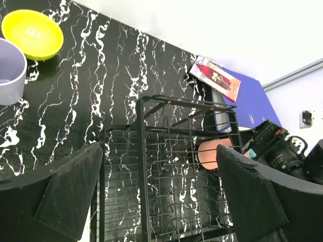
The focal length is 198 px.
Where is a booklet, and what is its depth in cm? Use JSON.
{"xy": [217, 78], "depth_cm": 73.8}
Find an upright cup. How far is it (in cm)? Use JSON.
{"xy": [9, 70], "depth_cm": 38.9}
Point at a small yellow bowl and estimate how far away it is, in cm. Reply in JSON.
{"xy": [32, 33], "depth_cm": 44.7}
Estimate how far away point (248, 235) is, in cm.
9.6
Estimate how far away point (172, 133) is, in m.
0.605
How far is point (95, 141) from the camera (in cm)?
48.1
